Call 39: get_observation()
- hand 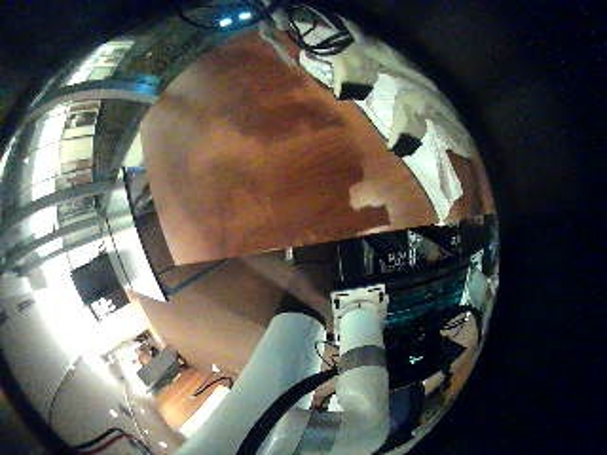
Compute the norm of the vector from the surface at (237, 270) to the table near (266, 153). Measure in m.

1.194 m.

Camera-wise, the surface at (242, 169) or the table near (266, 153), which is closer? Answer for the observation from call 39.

The table near (266, 153).

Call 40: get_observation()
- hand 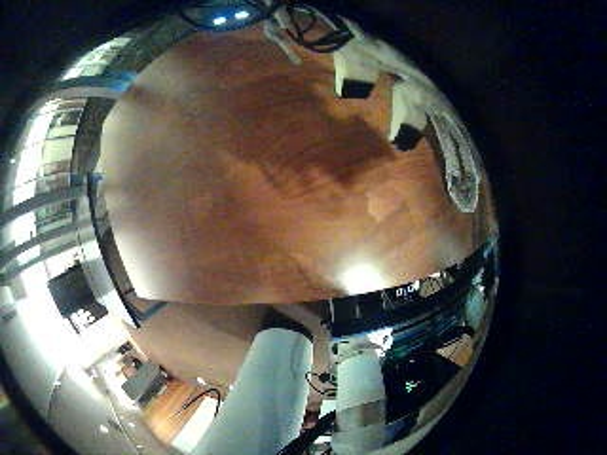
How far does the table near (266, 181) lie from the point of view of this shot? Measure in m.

0.135 m.

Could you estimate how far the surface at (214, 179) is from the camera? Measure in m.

0.153 m.

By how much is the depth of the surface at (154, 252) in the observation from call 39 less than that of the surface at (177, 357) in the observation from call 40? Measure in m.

0.645 m.

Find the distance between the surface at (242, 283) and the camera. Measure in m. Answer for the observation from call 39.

1.394 m.

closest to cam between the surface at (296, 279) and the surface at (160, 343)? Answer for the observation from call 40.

The surface at (296, 279).

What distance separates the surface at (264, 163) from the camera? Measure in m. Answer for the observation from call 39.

0.231 m.

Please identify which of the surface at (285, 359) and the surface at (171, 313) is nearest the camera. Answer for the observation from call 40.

The surface at (285, 359).

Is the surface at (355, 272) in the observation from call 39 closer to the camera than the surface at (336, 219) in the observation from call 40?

No.

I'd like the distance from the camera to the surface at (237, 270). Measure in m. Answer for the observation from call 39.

1.355 m.

